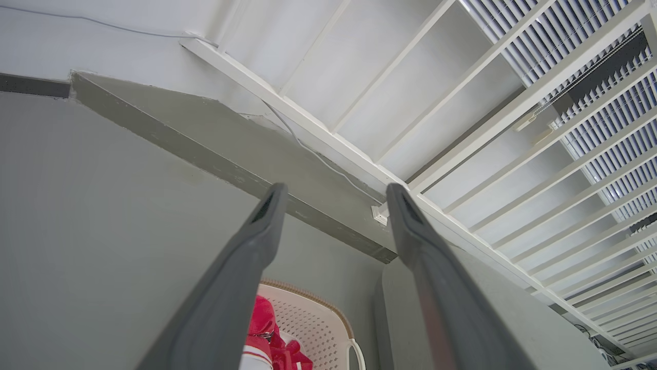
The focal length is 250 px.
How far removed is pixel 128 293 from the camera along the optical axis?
1.407ft

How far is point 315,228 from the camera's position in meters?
0.854

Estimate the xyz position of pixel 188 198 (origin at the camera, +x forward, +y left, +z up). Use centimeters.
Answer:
(62.8, 34.9, -5.2)

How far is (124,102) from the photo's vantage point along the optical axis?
1.966 ft

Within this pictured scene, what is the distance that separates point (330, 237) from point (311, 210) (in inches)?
5.13

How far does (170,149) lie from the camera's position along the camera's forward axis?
0.675 meters

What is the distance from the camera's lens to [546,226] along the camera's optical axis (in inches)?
44.69

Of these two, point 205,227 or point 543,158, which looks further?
point 543,158

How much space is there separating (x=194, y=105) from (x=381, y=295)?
2.608 feet

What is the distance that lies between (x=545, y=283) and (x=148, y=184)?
6.118ft

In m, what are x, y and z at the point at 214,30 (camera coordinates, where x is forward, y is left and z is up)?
(0.648, 0.295, 0.387)

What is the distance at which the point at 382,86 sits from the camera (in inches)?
37.92

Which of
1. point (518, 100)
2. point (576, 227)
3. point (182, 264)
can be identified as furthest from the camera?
point (576, 227)

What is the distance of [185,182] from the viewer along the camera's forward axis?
0.652m

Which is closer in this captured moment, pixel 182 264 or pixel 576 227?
pixel 182 264

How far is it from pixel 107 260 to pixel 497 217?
4.153ft

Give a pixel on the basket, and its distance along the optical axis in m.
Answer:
(313,329), 0.548 m

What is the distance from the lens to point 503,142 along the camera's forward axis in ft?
3.380
